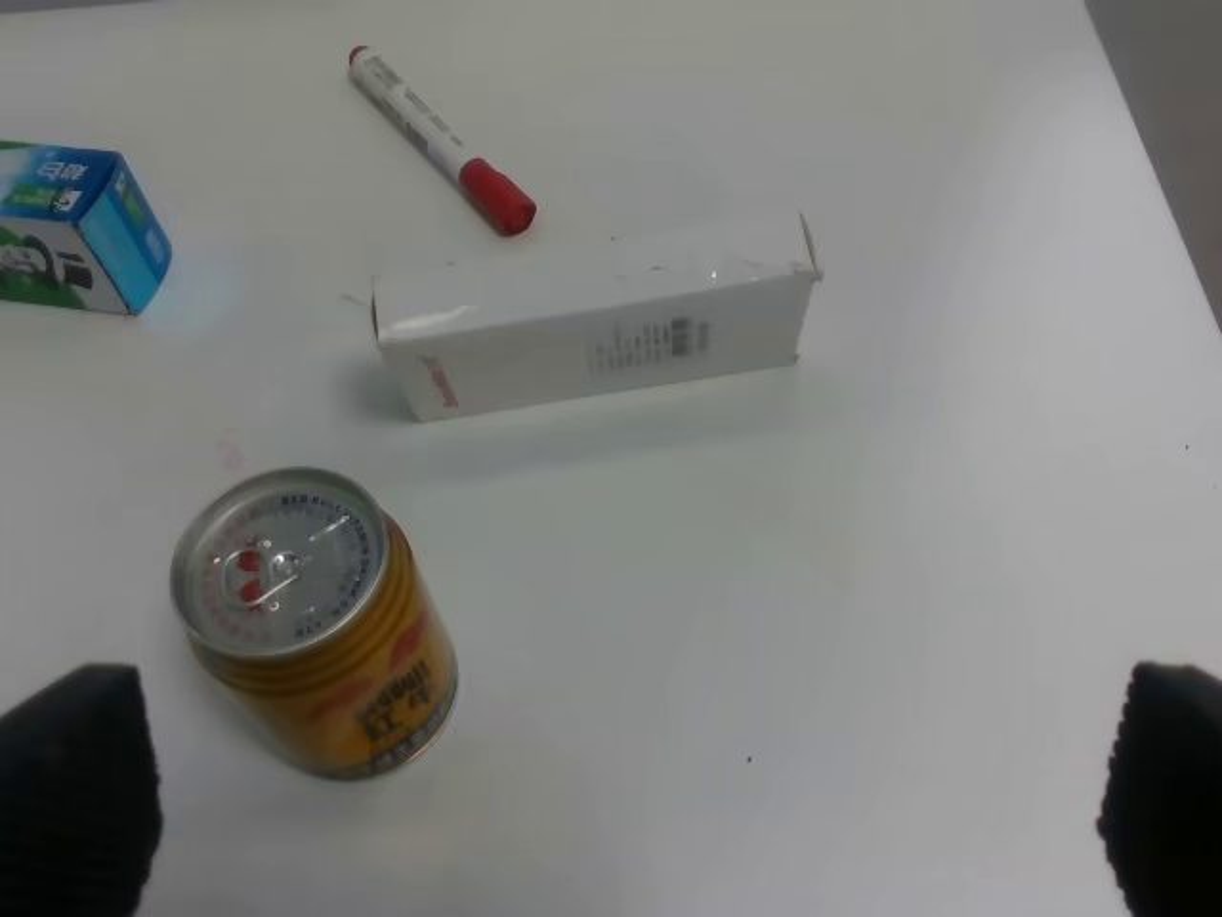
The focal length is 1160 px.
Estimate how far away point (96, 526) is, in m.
0.441
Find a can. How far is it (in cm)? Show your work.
Pixel: (302, 602)
Edges: (239, 698), (406, 541)
Size in the image = √((406 - 239)² + (698 - 541)²) = 229 px
True size ≈ 6.1 cm
Depth = focal length × true size / size in the image = 1160 × 6.1 / 229 = 30.9 cm
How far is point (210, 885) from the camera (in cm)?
36.1
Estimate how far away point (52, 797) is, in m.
0.100
